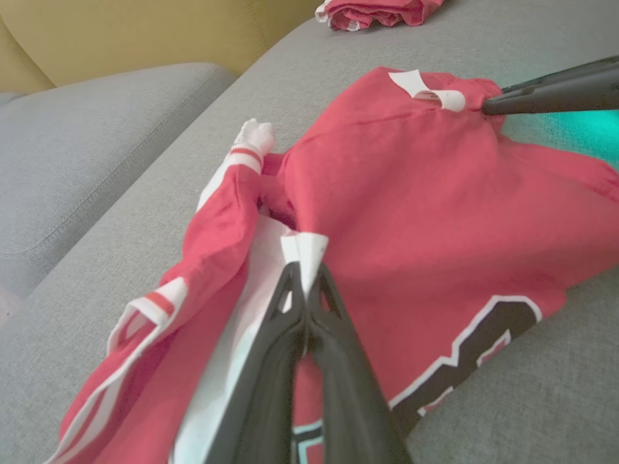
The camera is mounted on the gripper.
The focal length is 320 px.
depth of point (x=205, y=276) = 11 cm
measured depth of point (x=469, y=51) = 31 cm
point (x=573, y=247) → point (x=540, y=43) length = 27 cm
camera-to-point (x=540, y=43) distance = 30 cm
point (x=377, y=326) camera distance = 12 cm
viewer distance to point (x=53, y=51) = 102 cm
